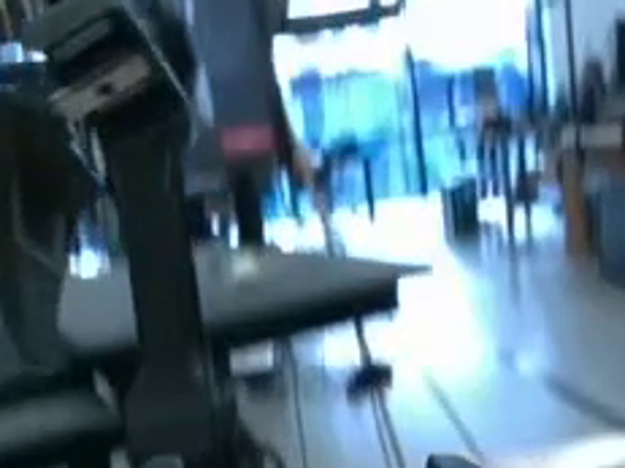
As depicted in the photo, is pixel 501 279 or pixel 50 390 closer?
pixel 50 390

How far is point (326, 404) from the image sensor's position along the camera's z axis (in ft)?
11.873

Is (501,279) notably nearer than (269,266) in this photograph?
No

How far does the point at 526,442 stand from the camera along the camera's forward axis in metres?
3.080

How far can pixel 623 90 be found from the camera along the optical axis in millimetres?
5266

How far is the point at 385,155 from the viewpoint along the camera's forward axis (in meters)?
5.382

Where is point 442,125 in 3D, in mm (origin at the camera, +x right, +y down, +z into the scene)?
(756, -627, 5427)

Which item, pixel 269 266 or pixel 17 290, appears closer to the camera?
pixel 17 290

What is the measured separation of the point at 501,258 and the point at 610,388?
2.093 m

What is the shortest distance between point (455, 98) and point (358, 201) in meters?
0.829

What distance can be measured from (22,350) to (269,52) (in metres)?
0.778

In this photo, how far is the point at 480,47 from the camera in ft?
17.827

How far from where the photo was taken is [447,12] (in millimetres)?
5407

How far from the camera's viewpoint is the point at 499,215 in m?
5.460

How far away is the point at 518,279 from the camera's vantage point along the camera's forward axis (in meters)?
5.388

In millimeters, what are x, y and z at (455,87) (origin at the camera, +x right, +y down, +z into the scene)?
(831, -846, 5426)

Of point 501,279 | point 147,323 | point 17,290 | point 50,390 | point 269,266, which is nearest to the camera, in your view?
point 17,290

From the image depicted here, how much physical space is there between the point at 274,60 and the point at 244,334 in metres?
0.311

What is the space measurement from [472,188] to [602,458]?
15.622 ft

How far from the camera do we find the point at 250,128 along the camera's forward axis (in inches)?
40.84

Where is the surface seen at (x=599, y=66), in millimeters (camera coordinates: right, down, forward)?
(1650, -955, 5414)

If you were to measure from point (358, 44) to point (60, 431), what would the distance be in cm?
468.9

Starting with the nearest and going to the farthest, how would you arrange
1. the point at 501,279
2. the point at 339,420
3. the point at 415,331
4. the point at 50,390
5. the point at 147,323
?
the point at 147,323
the point at 50,390
the point at 339,420
the point at 415,331
the point at 501,279
